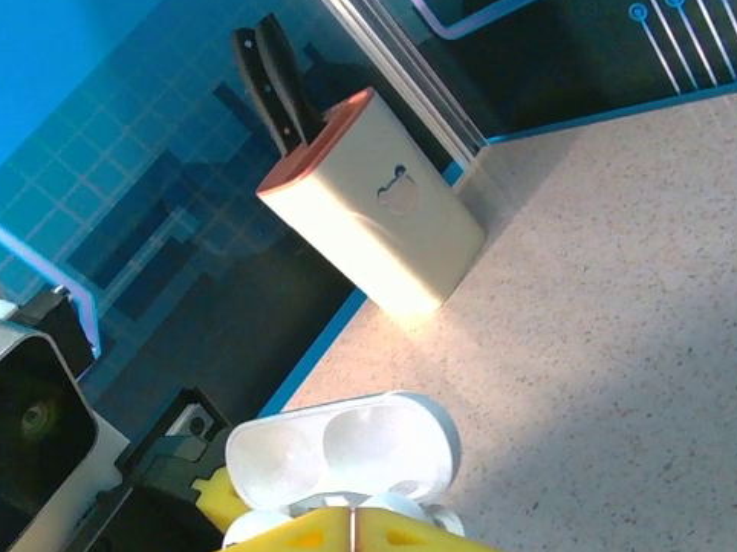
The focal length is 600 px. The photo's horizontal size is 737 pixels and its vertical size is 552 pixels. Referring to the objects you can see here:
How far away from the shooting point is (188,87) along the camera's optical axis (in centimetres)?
71.7

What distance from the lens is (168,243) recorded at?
2.333ft

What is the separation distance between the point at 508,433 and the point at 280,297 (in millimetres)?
416

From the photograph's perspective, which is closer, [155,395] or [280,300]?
[155,395]

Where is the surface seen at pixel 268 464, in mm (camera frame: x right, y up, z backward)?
(-23, -43, -132)

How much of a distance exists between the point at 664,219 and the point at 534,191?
0.186 m

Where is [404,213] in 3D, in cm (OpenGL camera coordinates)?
(3.5, 6.1, -60.2)

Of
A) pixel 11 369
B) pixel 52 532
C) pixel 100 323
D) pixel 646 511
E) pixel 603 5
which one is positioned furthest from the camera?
pixel 100 323

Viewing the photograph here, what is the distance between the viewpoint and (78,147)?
2.164ft

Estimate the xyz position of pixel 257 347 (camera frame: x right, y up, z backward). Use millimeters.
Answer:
(-145, -94, -775)

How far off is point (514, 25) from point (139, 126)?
0.439 m

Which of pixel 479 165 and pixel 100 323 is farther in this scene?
pixel 479 165

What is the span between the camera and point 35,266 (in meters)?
0.641

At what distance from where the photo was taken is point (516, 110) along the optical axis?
79.7 centimetres

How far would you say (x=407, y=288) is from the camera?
627 mm

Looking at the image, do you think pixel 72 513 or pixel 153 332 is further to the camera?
pixel 153 332

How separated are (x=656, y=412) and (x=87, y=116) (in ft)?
2.062

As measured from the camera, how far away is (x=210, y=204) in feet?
2.411

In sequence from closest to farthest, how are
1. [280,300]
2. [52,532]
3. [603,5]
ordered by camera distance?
[52,532] → [603,5] → [280,300]

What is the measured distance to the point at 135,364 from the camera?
2.288 ft

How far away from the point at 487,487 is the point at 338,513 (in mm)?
369

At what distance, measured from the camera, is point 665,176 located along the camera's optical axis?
0.530m

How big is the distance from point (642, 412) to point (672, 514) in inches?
2.85
